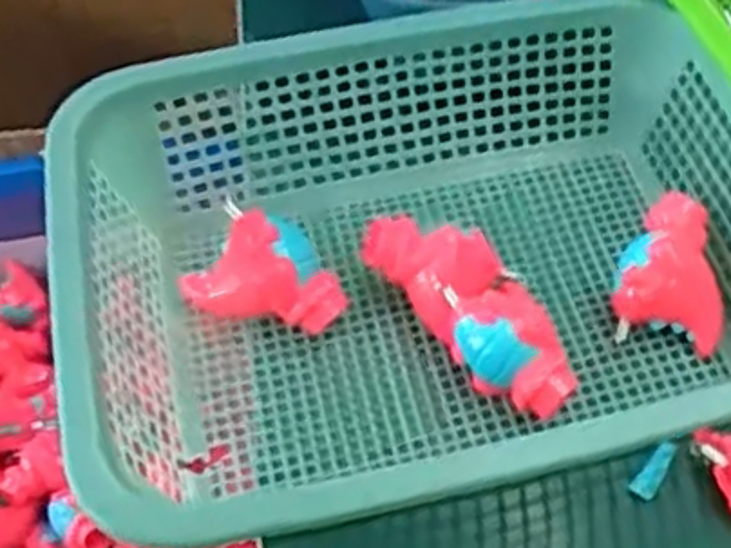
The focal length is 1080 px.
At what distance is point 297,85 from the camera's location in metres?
0.58

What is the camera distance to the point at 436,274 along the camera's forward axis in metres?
0.54

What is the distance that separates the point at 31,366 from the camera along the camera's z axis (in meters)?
1.06

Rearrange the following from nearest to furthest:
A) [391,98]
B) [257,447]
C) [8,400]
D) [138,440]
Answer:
[138,440] < [257,447] < [391,98] < [8,400]

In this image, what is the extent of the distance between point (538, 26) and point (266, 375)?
0.775 feet

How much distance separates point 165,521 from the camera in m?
0.42

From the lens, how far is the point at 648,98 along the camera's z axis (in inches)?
23.80

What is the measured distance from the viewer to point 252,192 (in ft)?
2.00

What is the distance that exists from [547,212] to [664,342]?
0.391ft

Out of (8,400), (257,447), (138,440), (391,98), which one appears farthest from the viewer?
(8,400)

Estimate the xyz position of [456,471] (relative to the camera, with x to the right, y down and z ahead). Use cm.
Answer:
(3.6, 7.7, 42.7)

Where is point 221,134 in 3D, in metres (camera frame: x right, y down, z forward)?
(-0.076, -0.074, 0.589)

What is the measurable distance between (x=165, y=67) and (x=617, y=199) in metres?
0.27

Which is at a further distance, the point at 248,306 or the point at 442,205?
the point at 442,205

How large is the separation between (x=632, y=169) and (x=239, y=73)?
0.23 m

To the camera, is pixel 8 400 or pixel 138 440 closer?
pixel 138 440

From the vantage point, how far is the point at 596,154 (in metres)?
0.63

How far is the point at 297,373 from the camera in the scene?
0.56 meters

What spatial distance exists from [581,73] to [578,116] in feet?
0.09

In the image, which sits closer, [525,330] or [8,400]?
[525,330]

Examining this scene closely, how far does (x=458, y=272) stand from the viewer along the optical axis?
1.788 feet

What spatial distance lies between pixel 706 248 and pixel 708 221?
1.7cm

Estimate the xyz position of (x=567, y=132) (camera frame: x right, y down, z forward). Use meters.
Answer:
(0.118, -0.083, 0.627)
